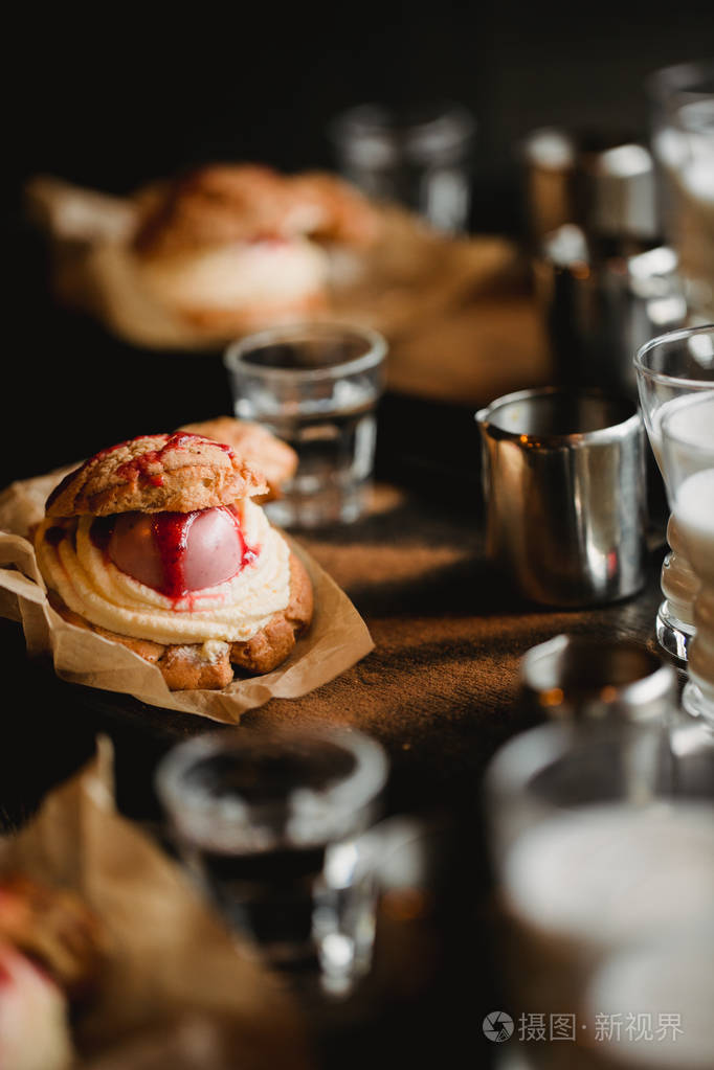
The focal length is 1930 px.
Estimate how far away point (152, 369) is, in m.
0.86
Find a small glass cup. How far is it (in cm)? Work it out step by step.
Position in the image: (285, 839)
Edge pixels: (225, 730), (358, 978)
Apparent size = sqrt((358 - 225)**2 + (978 - 730)**2) = 281 px
Actual size ~ 6.6 cm
Depth = focal length * actual size / apparent size = 1930 * 6.6 / 281 = 45.3 cm
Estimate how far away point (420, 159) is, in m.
1.10
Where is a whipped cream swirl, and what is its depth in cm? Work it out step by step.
Position in the image: (161, 611)
Edge pixels: (46, 582), (288, 594)
Apparent size = sqrt((288 - 46)**2 + (594 - 582)**2) = 242 px
Actual size ~ 7.3 cm
Depth = focal length * actual size / apparent size = 1930 * 7.3 / 242 = 58.2 cm
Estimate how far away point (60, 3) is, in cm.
115.1
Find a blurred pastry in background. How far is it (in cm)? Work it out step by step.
Position in the image: (246, 243)
Edge pixels: (137, 256), (377, 226)
Apparent size = sqrt((377 - 137)**2 + (256 - 226)**2) = 242 px
Actual size ~ 11.2 cm
Depth = focal length * actual size / apparent size = 1930 * 11.2 / 242 = 89.3 cm
